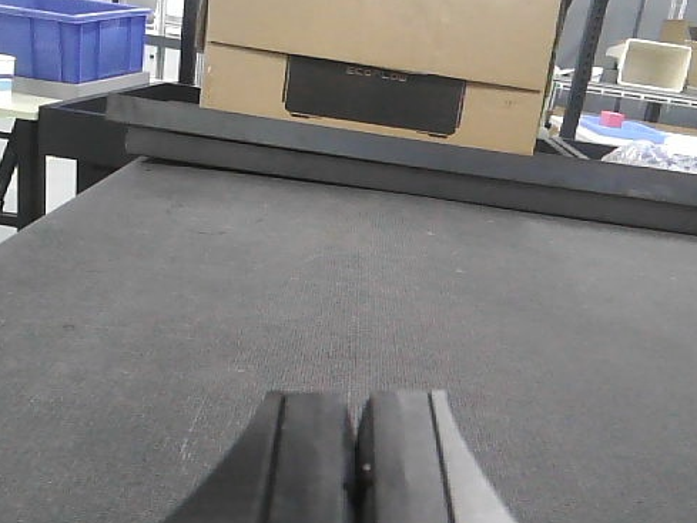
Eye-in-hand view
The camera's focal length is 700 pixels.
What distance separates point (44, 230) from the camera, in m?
About 0.654 meters.

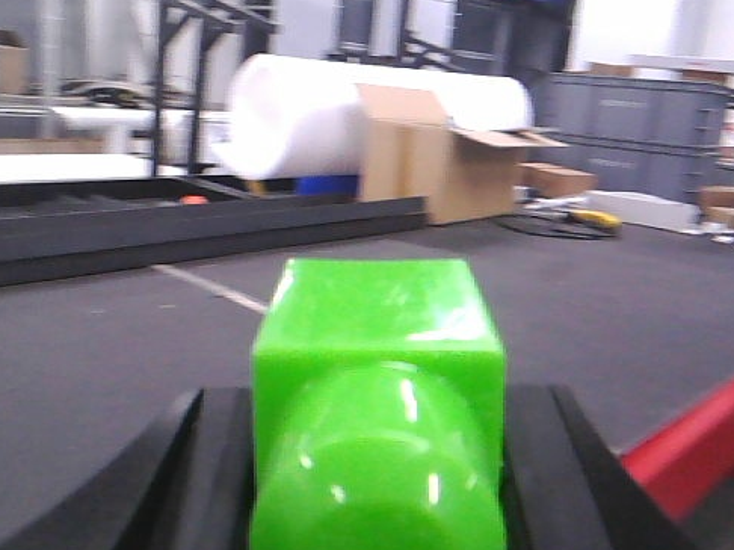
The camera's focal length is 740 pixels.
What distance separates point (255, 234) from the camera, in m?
About 1.448 meters.

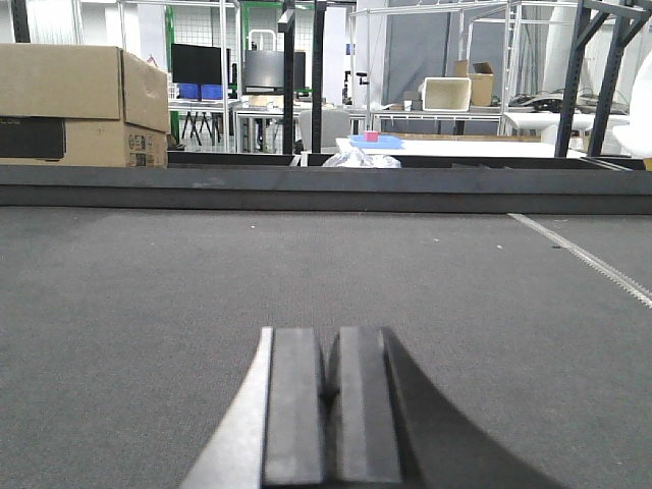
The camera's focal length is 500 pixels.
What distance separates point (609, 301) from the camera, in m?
About 0.591 meters.

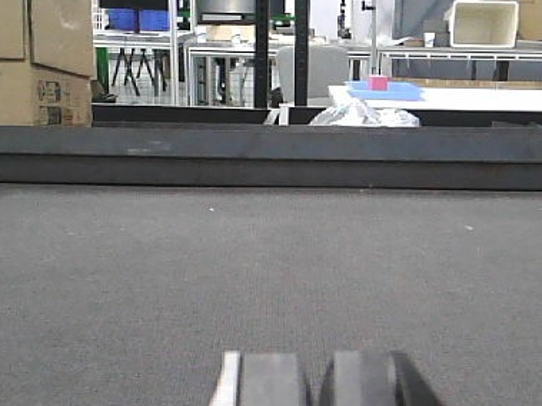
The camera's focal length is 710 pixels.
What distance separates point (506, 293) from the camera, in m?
About 0.610 meters.

